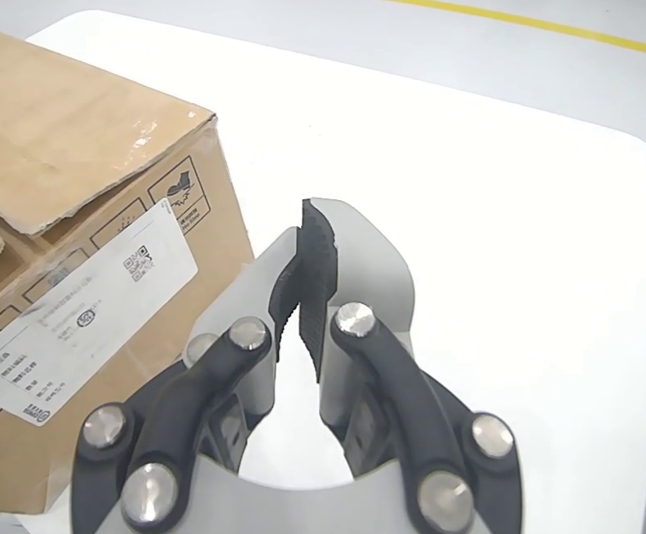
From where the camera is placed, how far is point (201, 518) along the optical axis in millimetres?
58

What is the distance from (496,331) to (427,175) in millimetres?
179

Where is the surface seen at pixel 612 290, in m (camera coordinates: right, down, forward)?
(0.242, 0.021, 0.335)

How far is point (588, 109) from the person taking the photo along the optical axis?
4.719 ft

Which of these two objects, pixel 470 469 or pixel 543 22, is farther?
pixel 543 22

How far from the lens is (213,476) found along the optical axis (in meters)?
0.063

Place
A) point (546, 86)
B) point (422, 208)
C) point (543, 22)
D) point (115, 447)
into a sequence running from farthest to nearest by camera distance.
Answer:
1. point (543, 22)
2. point (546, 86)
3. point (422, 208)
4. point (115, 447)

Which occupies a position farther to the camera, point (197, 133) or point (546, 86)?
point (546, 86)

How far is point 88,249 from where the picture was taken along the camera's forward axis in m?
0.190

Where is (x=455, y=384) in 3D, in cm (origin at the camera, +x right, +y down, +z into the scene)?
(9.4, 8.7, 29.8)

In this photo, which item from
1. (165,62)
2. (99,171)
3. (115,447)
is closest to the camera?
(115,447)

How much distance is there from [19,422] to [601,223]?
47.6 cm

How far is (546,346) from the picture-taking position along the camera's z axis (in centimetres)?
31.1

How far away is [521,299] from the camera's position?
334 mm

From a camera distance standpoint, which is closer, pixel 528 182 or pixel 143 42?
pixel 528 182

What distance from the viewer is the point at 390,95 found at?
49.4 centimetres

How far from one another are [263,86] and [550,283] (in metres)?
0.421

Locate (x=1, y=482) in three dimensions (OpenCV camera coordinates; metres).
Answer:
(-0.181, 0.122, 0.212)

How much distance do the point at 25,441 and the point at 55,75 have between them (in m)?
0.237

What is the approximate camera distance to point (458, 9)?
1914mm

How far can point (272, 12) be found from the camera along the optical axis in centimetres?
195.2

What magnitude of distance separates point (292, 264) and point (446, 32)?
209.0cm

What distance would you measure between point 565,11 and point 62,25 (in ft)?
7.487
